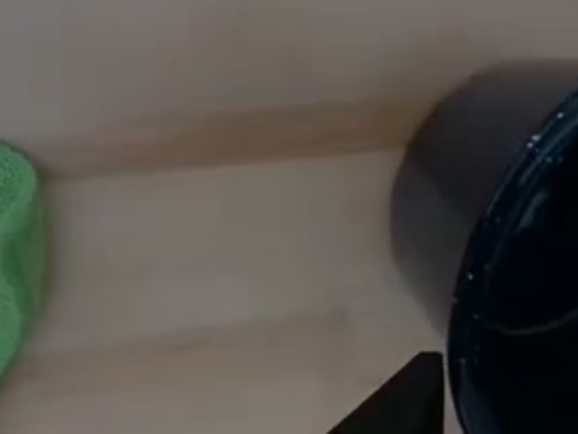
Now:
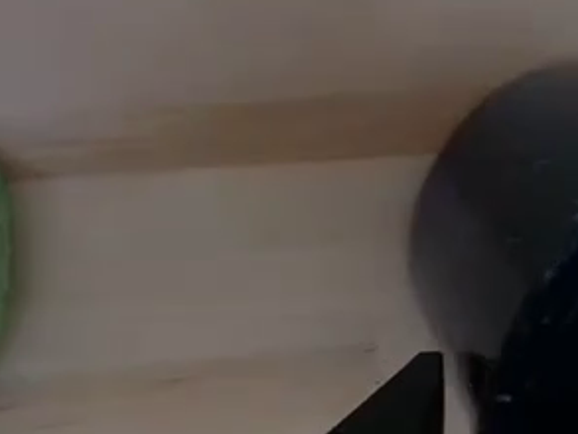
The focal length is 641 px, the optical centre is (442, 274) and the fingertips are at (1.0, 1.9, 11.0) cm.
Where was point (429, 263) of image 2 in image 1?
[404, 238]
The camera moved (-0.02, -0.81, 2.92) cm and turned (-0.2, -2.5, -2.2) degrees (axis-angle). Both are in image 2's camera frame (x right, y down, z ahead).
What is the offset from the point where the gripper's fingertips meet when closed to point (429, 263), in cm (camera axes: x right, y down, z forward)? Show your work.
Match in image 1: (404, 238)
Lens distortion: small
Without the rotation = (404, 238) rotated by (0.2, 2.5, 2.2) degrees = (433, 235)
Parallax in y = 235 - 263 = -28 px
Pixels from centre = 235 - 274 = -39 px
Depth = (focal length * move down - pixels from centre * move ahead) / parallax = (641 * (-0.81) - (-39) * 2.92) / (-28) = (-519.21 - (-113.88)) / (-28) = -405.33 / (-28) = 14.5 cm
Right of the camera = (x - centre x) * depth / focal length = (429 - 442) * 14.5 / 641 = -0.3 cm
Down from the camera = (y - centre y) * depth / focal length = (263 - 274) * 14.5 / 641 = -0.2 cm
From the fingertips = (right, down, depth) - fingertips = (-0.3, -0.2, 14.5) - (1.0, 1.9, 11.0) = (-1.3, -2.1, 3.5) cm
Would closing now pinch that exact spot? no
